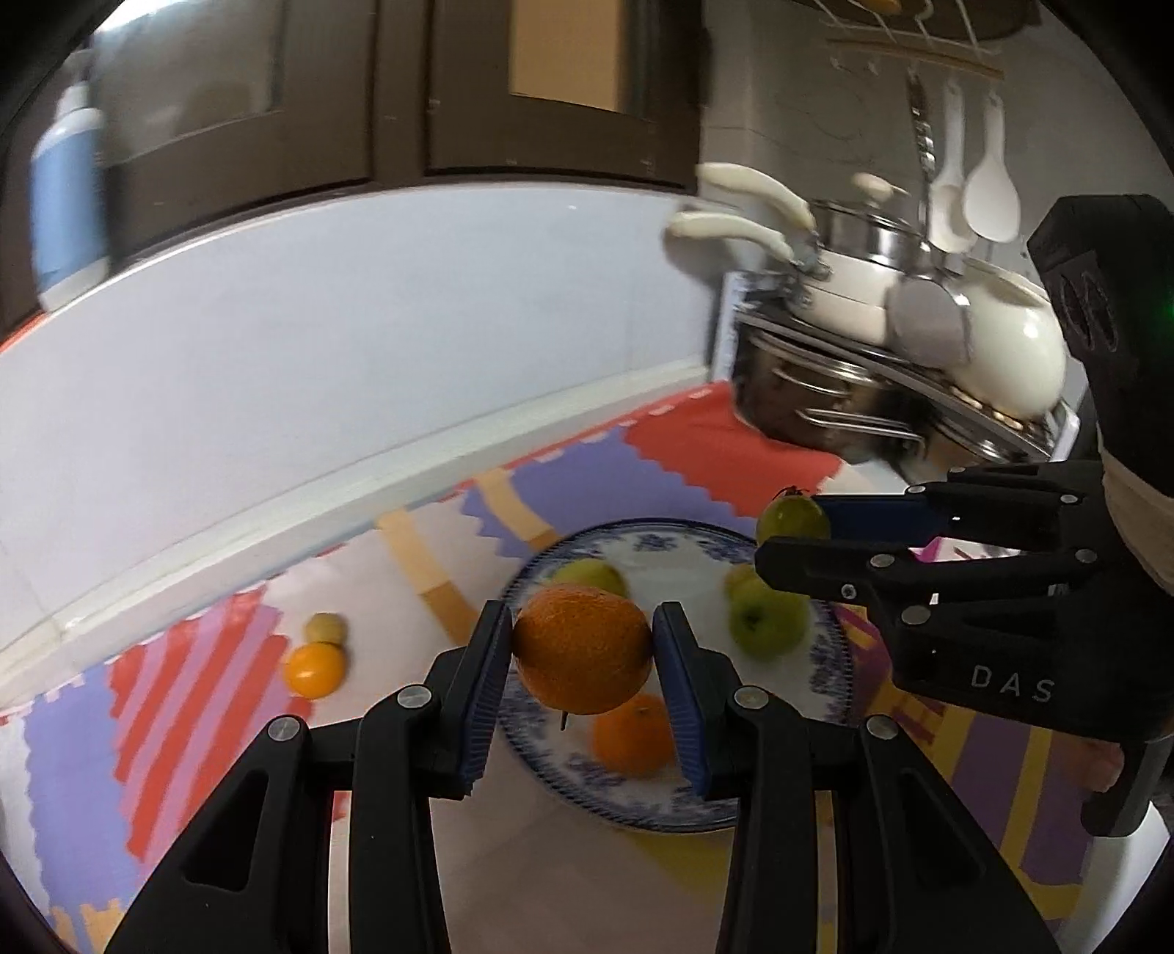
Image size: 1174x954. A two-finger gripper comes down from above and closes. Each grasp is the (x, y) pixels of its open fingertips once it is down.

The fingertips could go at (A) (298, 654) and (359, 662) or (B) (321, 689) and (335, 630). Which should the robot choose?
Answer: A

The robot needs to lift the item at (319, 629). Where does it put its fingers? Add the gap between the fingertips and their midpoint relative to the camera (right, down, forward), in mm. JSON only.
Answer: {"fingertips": [[299, 723], [352, 607]], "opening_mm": 88, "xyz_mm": [-152, 97, 226]}

